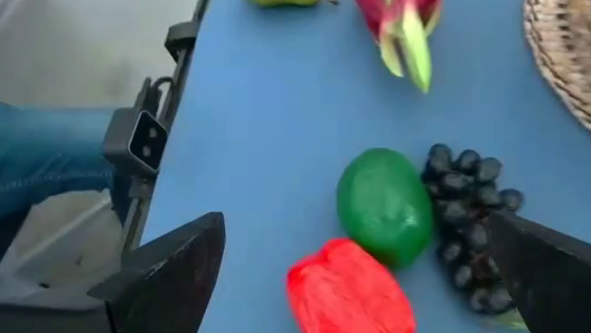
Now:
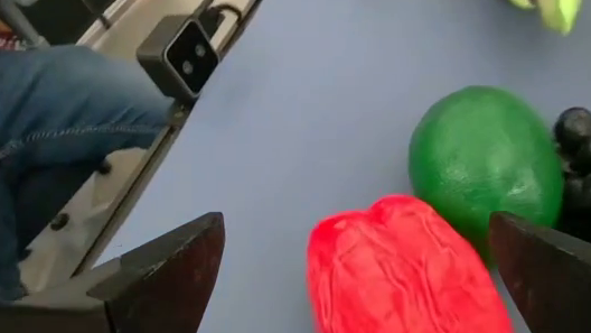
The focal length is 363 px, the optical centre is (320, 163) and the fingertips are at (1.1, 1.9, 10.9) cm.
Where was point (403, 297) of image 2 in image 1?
[350, 308]
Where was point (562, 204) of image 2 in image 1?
[435, 217]
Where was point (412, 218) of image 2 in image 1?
[347, 256]
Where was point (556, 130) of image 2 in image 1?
[427, 165]
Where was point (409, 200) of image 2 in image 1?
[343, 241]
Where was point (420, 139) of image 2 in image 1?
[343, 196]
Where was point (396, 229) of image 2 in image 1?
[339, 266]
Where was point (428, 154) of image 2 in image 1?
[350, 206]
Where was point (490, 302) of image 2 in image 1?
[399, 298]
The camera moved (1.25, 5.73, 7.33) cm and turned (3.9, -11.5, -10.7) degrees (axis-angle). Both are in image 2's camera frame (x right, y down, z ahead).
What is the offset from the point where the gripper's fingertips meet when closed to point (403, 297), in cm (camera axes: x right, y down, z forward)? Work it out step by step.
Match in image 1: (350, 308)
Lens distortion: small
Without the rotation = (350, 308) rotated by (-3.9, 11.5, 10.7) degrees = (395, 353)
Disparity in y = 353 − 297 = 56 px
Pixels from centre = 353 − 163 = 190 px
Depth = (focal length × move down − pixels from centre × move ahead) / disparity = (363 × 5.73 − 190 × 7.33) / 56 = (2079.99 − 1392.7) / 56 = 687.29 / 56 = 12.3 cm
Right of the camera = (x − centre x) × depth / focal length = (403 − 320) × 12.3 / 363 = 2.8 cm
Down from the camera = (y − centre y) × depth / focal length = (297 − 163) × 12.3 / 363 = 4.5 cm
From the fingertips = (right, down, depth) − fingertips = (2.8, 4.5, 12.3) − (1.1, 1.9, 10.9) = (1.7, 2.6, 1.4) cm
If I closed now, would that point be between the fingertips? no
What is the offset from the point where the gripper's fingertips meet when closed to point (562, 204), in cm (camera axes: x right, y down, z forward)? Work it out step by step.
Match in image 1: (435, 217)
Lens distortion: small
Without the rotation = (435, 217) rotated by (-3.9, 11.5, 10.7) degrees = (508, 278)
Disparity in y = 278 − 204 = 74 px
Pixels from centre = 278 − 163 = 115 px
Depth = (focal length × move down − pixels from centre × move ahead) / disparity = (363 × 5.73 − 115 × 7.33) / 74 = (2079.99 − 842.95) / 74 = 1237.04 / 74 = 16.7 cm
Right of the camera = (x − centre x) × depth / focal length = (562 − 320) × 16.7 / 363 = 11.1 cm
Down from the camera = (y − centre y) × depth / focal length = (204 − 163) × 16.7 / 363 = 1.9 cm
From the fingertips = (right, down, depth) − fingertips = (11.1, 1.9, 16.7) − (1.1, 1.9, 10.9) = (10.0, 0.0, 5.8) cm
If I closed now, would that point be between the fingertips? no
